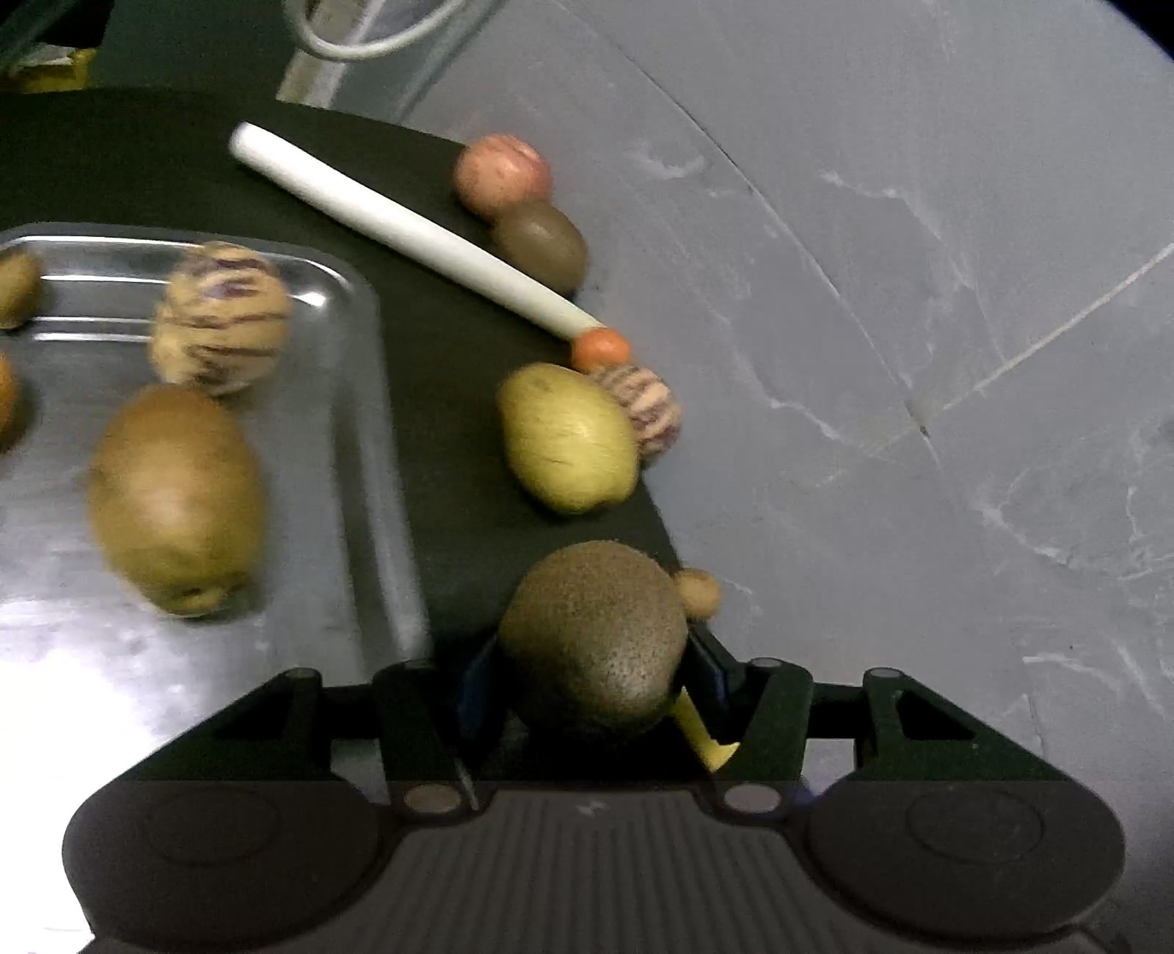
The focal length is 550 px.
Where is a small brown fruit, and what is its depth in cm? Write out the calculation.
Location: (698, 591)
Edge pixels: (690, 568), (708, 620)
Span in the image = √((708 − 690)² + (620 − 568)²) = 55 px
Actual span ≈ 2.6 cm
Depth = focal length × actual span / span in the image = 550 × 2.6 / 55 = 26.0 cm
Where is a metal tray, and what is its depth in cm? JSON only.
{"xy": [353, 382], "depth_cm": 18.8}
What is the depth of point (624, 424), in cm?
21.9
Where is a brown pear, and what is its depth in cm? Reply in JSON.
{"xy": [177, 496], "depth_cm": 10.0}
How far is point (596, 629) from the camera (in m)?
0.129
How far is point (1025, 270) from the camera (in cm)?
14.8
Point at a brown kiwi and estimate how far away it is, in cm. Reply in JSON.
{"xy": [599, 635], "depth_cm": 12.8}
